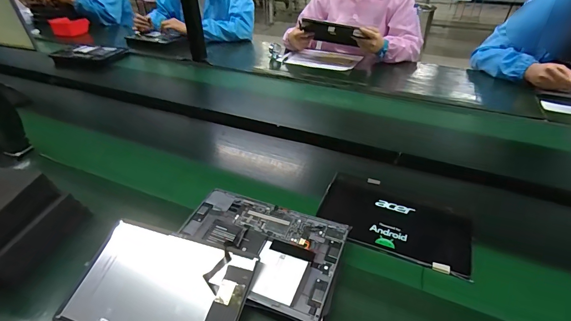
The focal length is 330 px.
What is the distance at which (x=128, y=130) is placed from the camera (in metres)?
1.292

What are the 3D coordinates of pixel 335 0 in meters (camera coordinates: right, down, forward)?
(0.210, -0.671, 1.370)

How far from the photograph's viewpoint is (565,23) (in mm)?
1079

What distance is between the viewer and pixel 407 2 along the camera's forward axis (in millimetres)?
1250

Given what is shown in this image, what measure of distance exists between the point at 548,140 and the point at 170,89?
1.398 meters

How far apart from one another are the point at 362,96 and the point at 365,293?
3.385 ft

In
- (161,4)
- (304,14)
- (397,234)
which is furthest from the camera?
(161,4)

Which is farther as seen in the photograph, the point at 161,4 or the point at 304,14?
the point at 161,4

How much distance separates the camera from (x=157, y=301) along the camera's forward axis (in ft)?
1.472

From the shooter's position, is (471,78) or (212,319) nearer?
(212,319)

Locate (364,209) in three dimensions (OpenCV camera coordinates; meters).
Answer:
(0.142, 0.089, 0.594)

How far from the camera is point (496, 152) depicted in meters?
1.390

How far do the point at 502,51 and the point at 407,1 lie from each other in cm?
38.5

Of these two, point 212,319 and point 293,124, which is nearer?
point 212,319

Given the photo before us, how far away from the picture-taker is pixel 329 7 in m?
1.375

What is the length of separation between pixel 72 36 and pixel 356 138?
1341 millimetres

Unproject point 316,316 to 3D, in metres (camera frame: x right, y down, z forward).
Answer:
(0.039, 0.199, 0.418)

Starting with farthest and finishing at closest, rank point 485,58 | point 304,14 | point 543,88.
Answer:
point 304,14 → point 485,58 → point 543,88

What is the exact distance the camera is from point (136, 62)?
4.154 feet

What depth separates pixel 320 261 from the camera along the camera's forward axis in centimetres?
48.0

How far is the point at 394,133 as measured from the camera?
1.417m

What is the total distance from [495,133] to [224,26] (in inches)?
46.72

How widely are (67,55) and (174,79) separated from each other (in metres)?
0.392
